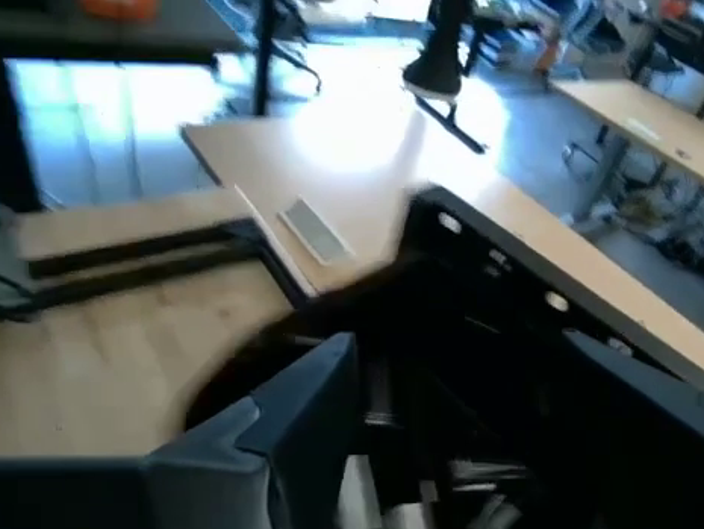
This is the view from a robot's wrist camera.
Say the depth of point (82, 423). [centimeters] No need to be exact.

approximately 53 centimeters

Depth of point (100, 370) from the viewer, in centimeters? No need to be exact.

approximately 58 centimeters

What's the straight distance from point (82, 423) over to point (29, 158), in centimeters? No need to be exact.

approximately 55 centimeters

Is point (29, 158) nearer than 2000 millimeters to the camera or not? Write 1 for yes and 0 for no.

1

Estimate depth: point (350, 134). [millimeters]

approximately 1287 millimeters

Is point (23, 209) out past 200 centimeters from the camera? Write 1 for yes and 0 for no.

0

